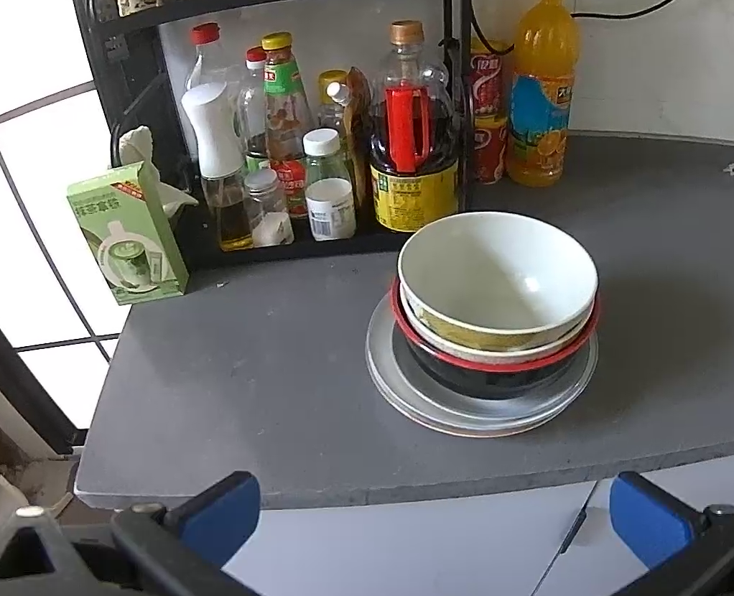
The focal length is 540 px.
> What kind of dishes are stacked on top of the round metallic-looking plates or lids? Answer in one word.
Bowls
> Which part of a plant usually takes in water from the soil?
The roots
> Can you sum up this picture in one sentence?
A stack of bowls sits on a grey kitchen counter beside a black rack of bottles and jars, with two blue gripper pads at the bottom edge.
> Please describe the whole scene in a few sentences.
A grey counter with white cabinets below it holds a stack of bowls resting on round, silvery plates or lids. Behind them, a black rack holds bottles and jars, with a green box at its left and a bottle of orange drink at its right. Two blue gripper pads reach in from the bottom of the view.
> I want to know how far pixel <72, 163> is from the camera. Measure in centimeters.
78.9 cm
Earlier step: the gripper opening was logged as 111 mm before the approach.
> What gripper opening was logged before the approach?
The logged gripper opening was 111 mm.
